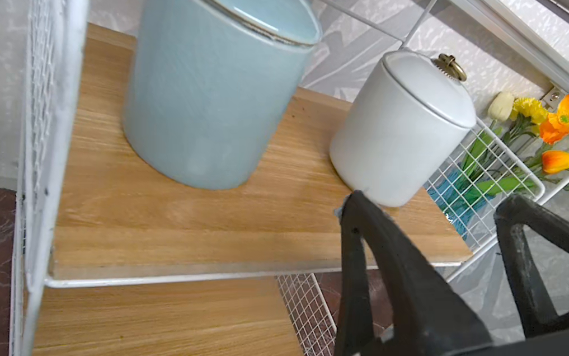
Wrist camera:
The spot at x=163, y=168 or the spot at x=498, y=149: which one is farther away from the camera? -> spot at x=498, y=149
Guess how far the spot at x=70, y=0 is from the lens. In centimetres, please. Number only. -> 8.7
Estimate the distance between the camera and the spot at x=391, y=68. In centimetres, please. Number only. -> 24.7
